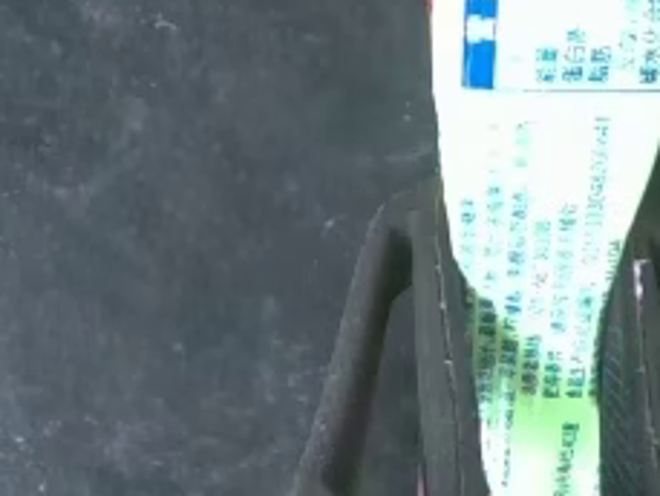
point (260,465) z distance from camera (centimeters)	14.9
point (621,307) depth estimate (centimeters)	10.5
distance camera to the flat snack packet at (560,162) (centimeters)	9.6
